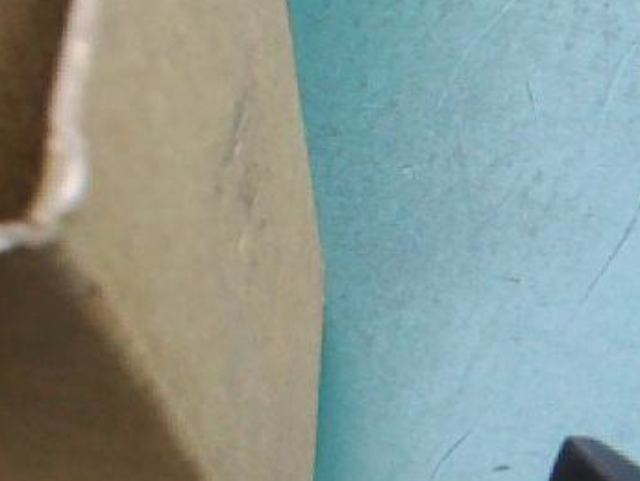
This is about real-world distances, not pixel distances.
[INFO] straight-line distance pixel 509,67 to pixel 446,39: 2.4 centimetres
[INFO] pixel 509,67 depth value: 31.5 centimetres
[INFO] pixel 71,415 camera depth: 10.3 centimetres
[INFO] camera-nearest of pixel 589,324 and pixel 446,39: pixel 589,324
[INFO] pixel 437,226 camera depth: 29.1 centimetres
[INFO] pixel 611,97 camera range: 30.6 centimetres
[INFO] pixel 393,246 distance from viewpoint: 28.9 centimetres
